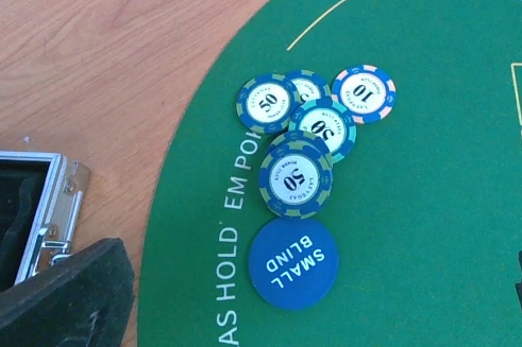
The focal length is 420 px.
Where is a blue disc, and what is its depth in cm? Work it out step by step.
Location: (293, 260)
Edge pixels: (249, 264), (338, 264)
Size in pixels = 338 - 249 = 89 px
Actual size ≈ 4.8 cm
Depth = focal length * actual size / size in pixels = 420 * 4.8 / 89 = 22.7 cm
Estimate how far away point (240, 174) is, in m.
0.247
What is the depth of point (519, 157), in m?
0.239
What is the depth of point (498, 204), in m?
0.230
